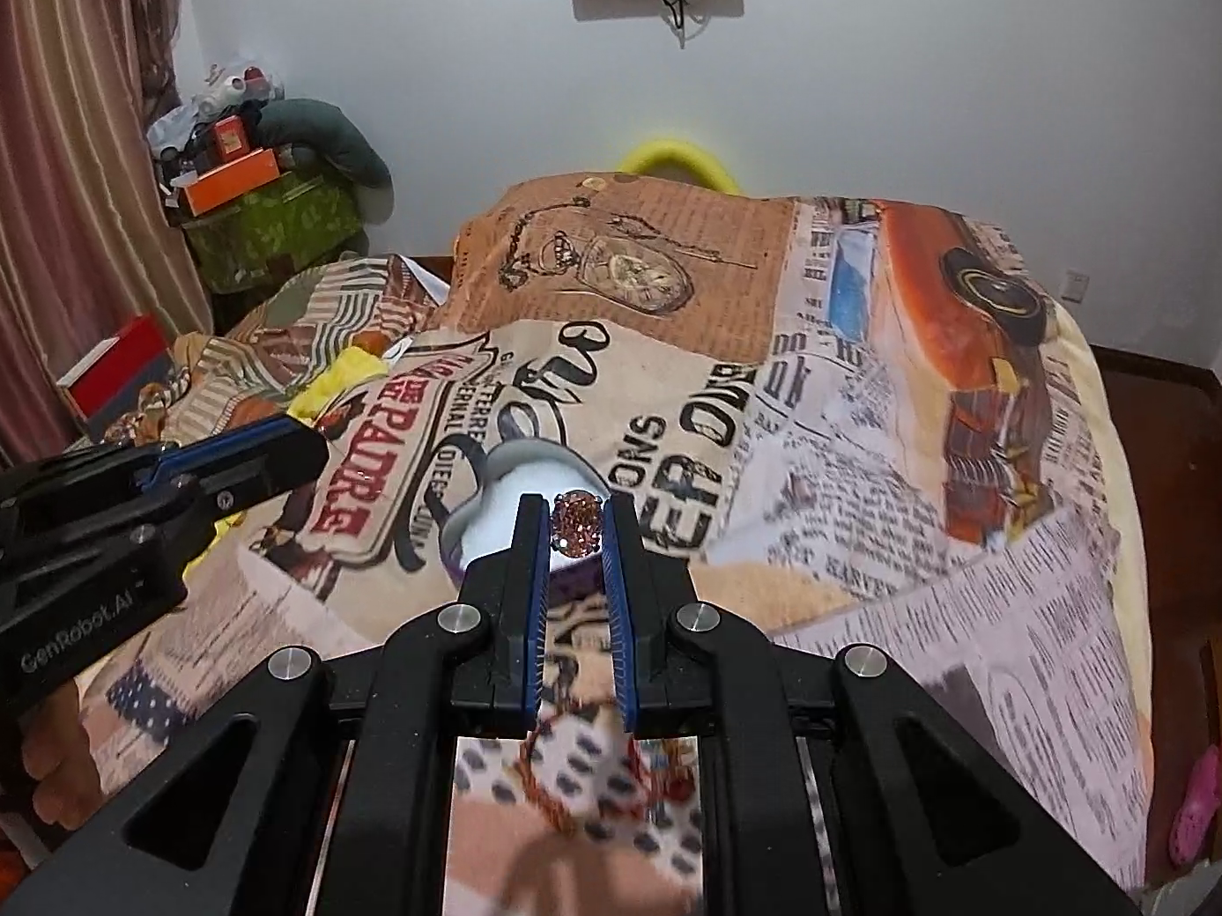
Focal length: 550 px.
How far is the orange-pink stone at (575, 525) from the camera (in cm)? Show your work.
Actual span ≈ 1.6 cm
Edge pixels: (575, 558), (577, 492)
Apparent span = √((577 − 575)² + (558 − 492)²) = 66 px
Depth = focal length × actual span / apparent span = 550 × 1.6 / 66 = 13.3 cm
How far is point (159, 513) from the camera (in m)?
0.104
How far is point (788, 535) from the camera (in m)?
0.268
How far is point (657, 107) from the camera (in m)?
1.246
